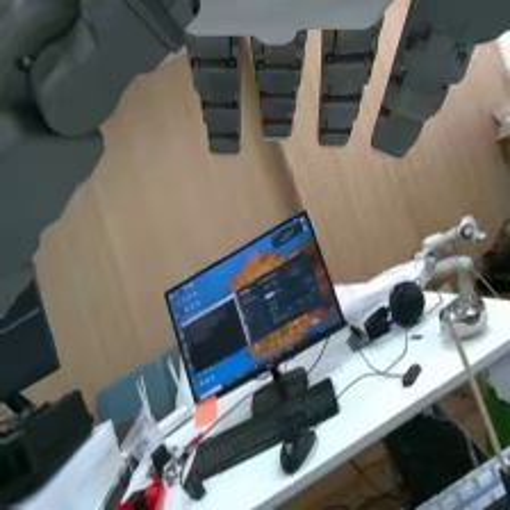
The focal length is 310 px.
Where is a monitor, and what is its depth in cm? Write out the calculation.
Location: (267, 301)
Edge pixels: (181, 349), (323, 269)
Size in pixels = sqrt((323 - 181)^2 + (349 - 269)^2) = 163 px
Actual size: about 53.4 cm
Depth = focal length * actual size / size in pixels = 310 * 53.4 / 163 = 101.6 cm
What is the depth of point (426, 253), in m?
2.548
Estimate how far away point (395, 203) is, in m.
2.688
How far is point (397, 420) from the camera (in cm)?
68.0
